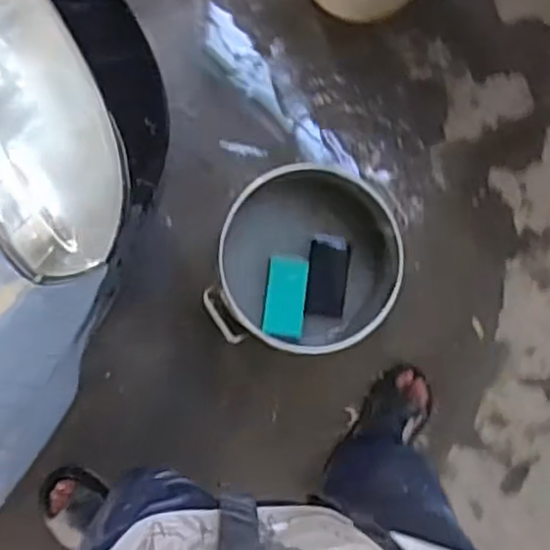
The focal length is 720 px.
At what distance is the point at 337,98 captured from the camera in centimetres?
159.0

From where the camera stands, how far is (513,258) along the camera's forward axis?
1529mm

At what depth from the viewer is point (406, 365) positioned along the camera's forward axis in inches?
59.16

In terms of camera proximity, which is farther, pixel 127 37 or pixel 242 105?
pixel 242 105

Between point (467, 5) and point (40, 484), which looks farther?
point (467, 5)

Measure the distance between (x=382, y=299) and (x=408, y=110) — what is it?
55.3 centimetres

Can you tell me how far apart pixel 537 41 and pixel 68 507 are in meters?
1.39

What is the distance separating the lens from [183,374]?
1.45 meters

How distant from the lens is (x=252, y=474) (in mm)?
1471

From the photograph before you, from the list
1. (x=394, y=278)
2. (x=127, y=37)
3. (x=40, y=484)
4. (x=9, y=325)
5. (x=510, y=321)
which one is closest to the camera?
(x=9, y=325)

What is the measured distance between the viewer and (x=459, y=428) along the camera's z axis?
1522mm

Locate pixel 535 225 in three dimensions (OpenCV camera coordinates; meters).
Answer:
(0.570, -0.109, 1.579)

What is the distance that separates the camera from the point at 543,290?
154.4 centimetres

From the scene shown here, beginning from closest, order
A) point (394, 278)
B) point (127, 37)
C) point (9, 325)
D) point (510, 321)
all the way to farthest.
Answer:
1. point (9, 325)
2. point (127, 37)
3. point (394, 278)
4. point (510, 321)

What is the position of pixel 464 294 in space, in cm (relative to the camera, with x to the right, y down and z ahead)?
(40.3, 4.0, 153.6)

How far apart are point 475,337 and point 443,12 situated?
74.0 cm

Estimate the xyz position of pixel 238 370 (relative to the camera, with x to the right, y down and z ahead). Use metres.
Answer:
(-0.076, 0.193, 1.466)

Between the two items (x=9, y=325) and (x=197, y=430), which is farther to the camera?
(x=197, y=430)

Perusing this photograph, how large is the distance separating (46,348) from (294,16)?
1.05 meters

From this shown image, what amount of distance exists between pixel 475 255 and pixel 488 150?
0.24m

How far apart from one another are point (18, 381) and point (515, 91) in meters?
1.26

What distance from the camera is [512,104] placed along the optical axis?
1585 mm

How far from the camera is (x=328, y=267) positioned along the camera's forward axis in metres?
1.30
